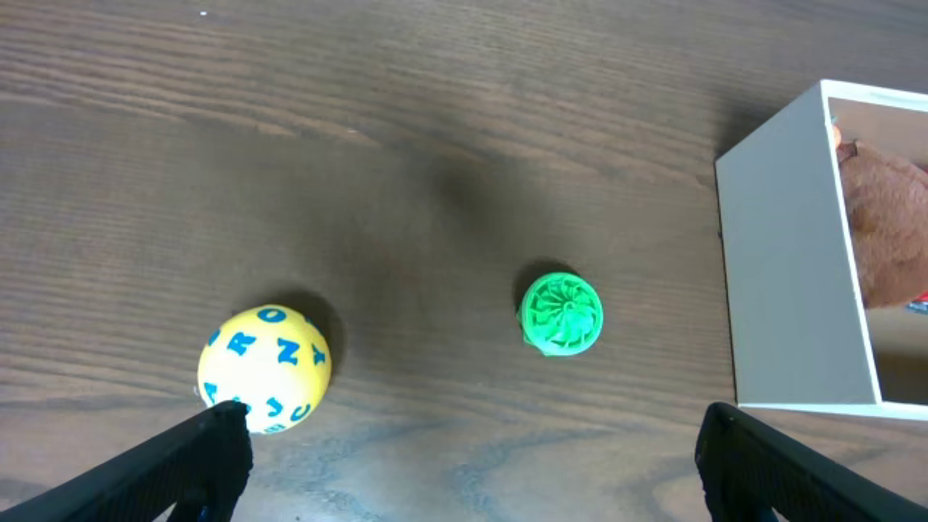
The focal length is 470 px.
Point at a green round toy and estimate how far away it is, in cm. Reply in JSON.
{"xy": [561, 305], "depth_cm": 29.2}
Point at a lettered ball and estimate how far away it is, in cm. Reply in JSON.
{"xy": [266, 360], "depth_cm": 22.8}
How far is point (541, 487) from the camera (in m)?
0.29
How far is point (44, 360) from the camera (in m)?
0.27
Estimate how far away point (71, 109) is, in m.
0.32
